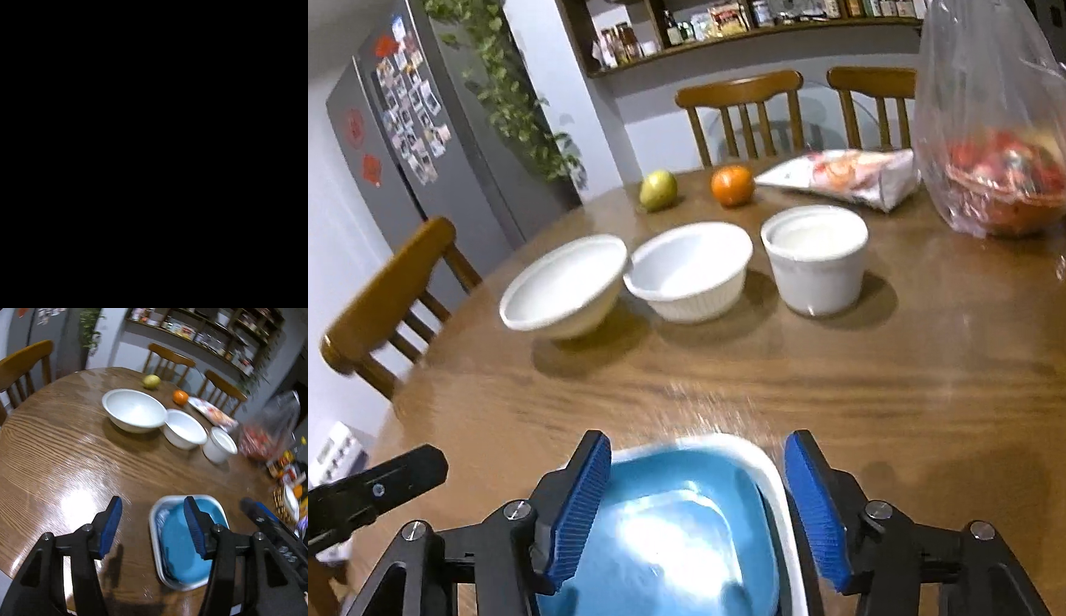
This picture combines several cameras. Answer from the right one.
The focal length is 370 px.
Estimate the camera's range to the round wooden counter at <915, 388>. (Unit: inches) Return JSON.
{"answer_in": 8.4}

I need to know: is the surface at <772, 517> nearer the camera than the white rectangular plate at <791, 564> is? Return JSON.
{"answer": false}

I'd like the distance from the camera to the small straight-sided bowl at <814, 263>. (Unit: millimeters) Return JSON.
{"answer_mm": 256}

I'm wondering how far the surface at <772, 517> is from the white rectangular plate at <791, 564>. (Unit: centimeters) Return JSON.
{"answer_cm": 2.7}

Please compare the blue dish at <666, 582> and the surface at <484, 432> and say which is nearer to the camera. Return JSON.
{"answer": "blue dish at <666, 582>"}

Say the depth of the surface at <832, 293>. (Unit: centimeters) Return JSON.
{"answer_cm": 27.2}

